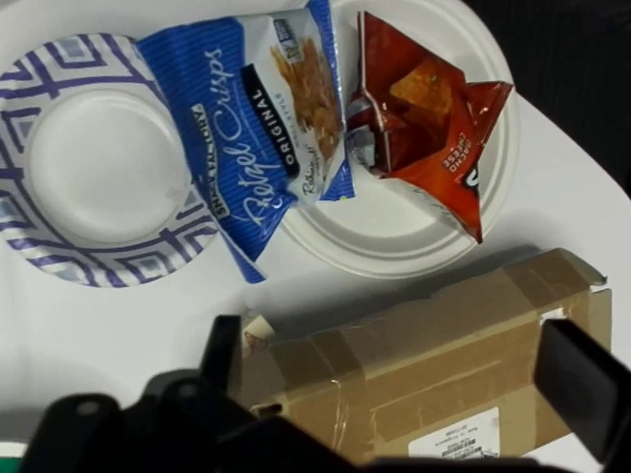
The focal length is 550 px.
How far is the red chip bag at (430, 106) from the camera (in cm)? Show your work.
Real size ≈ 8.1 cm
Edge pixels: (394, 178), (452, 65)
Size in pixels = √((452 − 394)² + (178 − 65)²) = 127 px
Distance = focal length × real size ÷ size in pixels = 550 × 8.1 ÷ 127 = 35.1 cm
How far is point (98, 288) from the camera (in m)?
0.366
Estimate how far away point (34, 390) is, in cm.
35.8
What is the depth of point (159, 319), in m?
0.379
